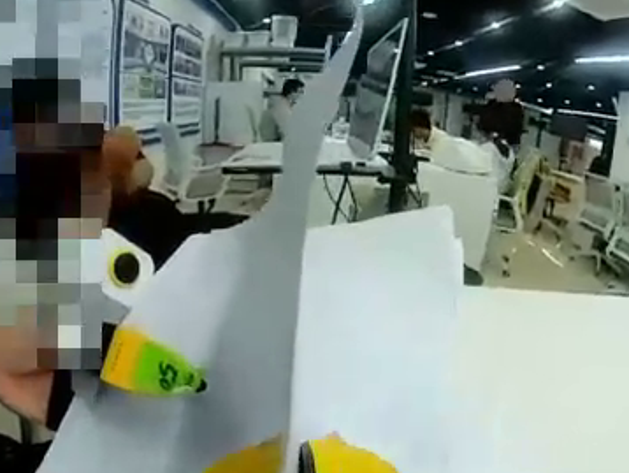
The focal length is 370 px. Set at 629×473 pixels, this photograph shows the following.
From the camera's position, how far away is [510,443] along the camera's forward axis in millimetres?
231

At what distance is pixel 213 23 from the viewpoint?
387.3 cm

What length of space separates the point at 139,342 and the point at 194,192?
268.0cm

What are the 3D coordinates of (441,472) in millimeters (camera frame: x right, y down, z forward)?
(92, 162, 210)

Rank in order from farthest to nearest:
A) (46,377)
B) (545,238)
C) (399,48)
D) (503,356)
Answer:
(545,238), (399,48), (503,356), (46,377)

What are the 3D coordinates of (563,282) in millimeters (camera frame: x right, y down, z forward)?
(2046, 317, 2527)

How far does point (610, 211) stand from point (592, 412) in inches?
126.16

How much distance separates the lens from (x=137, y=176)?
995 mm

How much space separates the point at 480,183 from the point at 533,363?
5.219ft

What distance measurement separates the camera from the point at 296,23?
13.858ft

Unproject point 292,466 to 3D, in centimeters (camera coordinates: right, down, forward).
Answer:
(-0.6, 6.2, 8.7)

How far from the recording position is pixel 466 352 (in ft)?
1.155

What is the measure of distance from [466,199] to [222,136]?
3.165m

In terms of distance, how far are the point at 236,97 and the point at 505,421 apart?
4.289m

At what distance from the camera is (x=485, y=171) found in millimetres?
1816

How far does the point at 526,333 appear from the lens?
0.392m

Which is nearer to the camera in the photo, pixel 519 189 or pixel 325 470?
pixel 325 470

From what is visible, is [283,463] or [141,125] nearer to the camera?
[283,463]

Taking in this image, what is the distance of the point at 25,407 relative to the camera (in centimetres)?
17.3

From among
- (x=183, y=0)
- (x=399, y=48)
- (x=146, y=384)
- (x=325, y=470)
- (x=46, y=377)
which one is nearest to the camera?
(x=325, y=470)

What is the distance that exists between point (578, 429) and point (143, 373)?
1.135 ft

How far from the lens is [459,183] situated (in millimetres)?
1753

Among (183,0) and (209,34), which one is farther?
(209,34)
